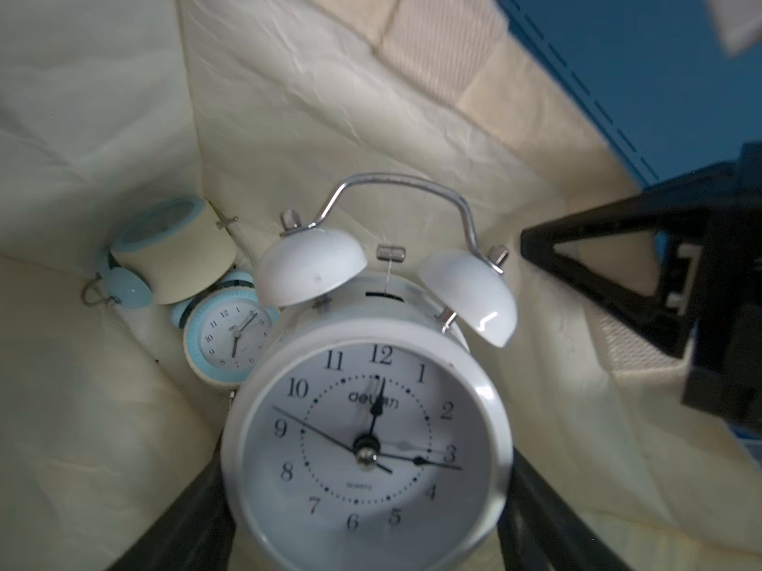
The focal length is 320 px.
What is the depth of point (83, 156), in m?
0.175
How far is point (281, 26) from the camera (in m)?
0.123
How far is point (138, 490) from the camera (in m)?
0.204
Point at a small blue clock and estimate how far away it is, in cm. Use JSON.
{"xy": [228, 325], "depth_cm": 28.1}
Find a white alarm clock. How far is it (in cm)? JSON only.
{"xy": [367, 448], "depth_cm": 8.0}
